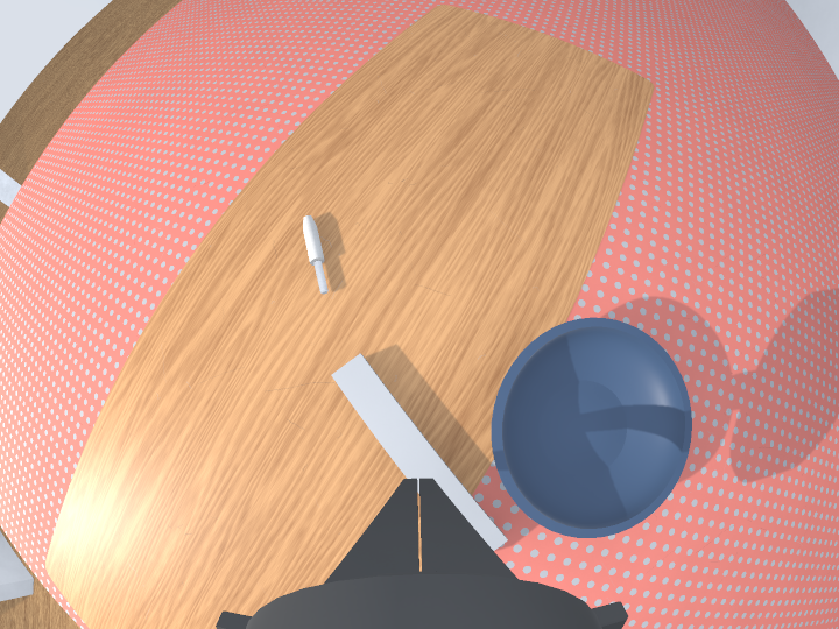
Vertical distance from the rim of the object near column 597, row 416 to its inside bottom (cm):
2.1
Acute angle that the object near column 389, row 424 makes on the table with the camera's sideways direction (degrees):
53
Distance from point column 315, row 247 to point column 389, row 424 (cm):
9.5
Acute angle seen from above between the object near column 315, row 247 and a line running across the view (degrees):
72
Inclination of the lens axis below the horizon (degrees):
72
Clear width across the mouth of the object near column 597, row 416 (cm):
8.5
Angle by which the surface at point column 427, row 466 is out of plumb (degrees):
90
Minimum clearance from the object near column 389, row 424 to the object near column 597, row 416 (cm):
1.6
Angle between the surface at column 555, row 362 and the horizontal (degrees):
34
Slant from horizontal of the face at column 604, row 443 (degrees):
0
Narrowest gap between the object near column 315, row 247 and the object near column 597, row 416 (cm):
9.4
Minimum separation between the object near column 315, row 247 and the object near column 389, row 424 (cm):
3.7
